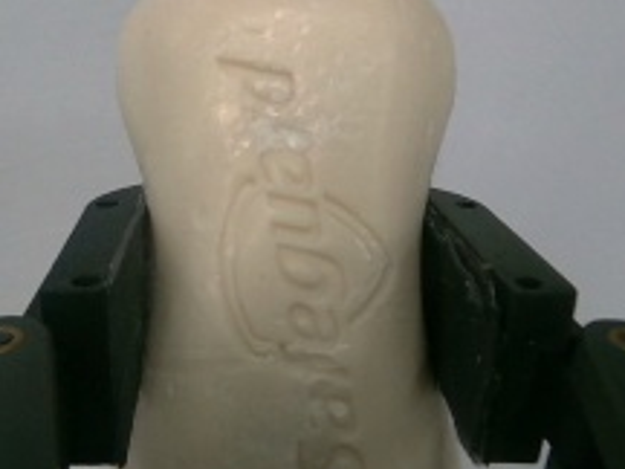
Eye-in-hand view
Depth estimate for the spot at (412, 47), please.
Roughly 3.4 in.
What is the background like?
Plain, pale grey.
Could you tell me how far apart the spot at (412, 47) and the spot at (305, 85) really are?
Around 0.6 in.
how far is the cream soap bar at (287, 285) from the spot at (305, 282) in real life
It's about 0.1 in.
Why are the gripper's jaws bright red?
They aren't red; they're black.
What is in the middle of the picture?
It is a bar of soap with raised lettering on it.
